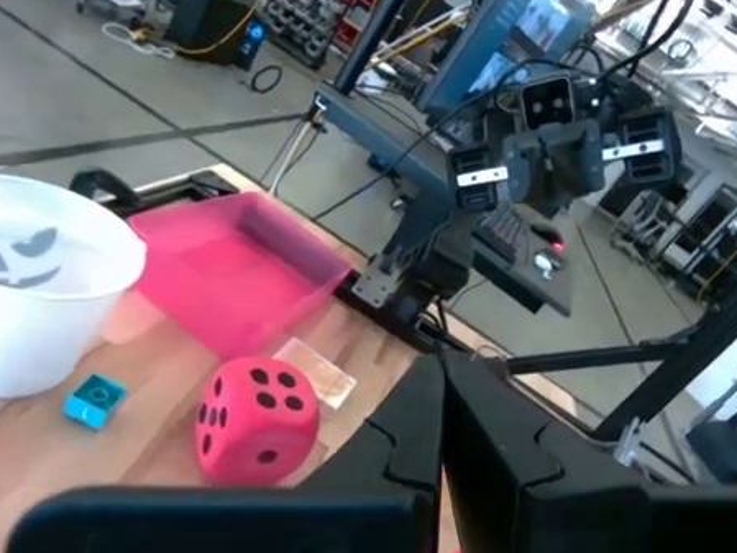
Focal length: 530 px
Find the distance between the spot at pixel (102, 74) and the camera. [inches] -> About 131.5 in.
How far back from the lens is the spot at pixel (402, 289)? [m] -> Close to 0.792 m.
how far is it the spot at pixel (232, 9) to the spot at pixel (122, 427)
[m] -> My estimate is 4.582 m.
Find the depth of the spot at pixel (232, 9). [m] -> About 4.319 m from the camera.
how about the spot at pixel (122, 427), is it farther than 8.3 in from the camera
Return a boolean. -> true
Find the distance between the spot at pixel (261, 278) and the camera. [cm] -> Roughly 72.6 cm from the viewpoint.
